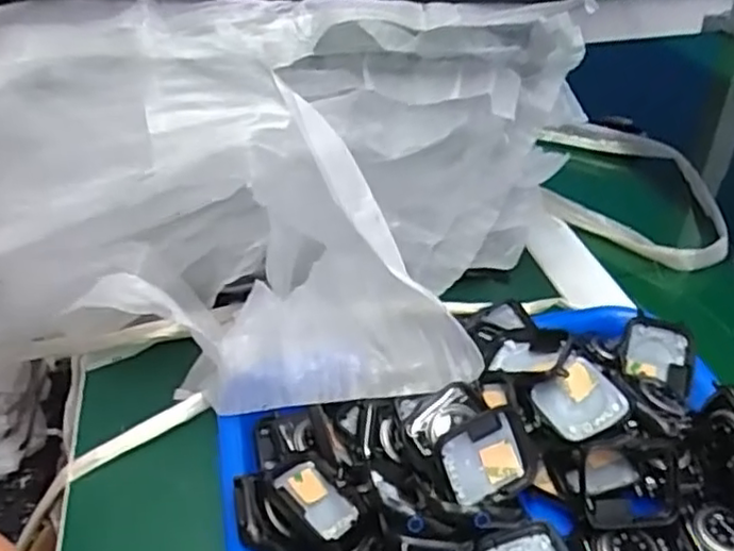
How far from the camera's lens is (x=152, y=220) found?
352mm

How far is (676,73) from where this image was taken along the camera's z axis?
894 millimetres

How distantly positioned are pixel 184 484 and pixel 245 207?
0.493ft

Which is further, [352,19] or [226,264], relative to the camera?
[226,264]

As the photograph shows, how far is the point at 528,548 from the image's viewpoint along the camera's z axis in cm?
30.3

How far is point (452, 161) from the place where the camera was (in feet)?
1.28

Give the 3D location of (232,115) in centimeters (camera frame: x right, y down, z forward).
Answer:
(-6.0, -7.2, 31.9)

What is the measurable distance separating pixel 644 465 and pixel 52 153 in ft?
1.06

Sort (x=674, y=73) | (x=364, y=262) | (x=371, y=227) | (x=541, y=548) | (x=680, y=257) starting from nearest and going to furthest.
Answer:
1. (x=541, y=548)
2. (x=371, y=227)
3. (x=364, y=262)
4. (x=680, y=257)
5. (x=674, y=73)

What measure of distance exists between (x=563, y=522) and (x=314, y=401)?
0.12 meters

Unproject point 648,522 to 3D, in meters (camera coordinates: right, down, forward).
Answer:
(0.123, 0.108, 0.311)

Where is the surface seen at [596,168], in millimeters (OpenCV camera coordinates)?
(198, -92, 617)

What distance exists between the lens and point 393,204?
426mm

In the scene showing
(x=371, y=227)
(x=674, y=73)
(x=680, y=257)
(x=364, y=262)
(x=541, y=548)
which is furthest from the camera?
(x=674, y=73)

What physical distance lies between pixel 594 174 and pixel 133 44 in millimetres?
422

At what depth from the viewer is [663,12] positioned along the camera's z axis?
1293 millimetres

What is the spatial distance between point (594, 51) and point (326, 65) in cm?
65.2

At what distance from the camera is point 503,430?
0.31 m

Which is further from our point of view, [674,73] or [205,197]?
[674,73]

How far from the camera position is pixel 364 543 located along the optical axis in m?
0.30

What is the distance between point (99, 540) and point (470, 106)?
0.944 ft

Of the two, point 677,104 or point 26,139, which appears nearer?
point 26,139

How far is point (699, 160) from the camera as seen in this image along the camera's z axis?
0.94m
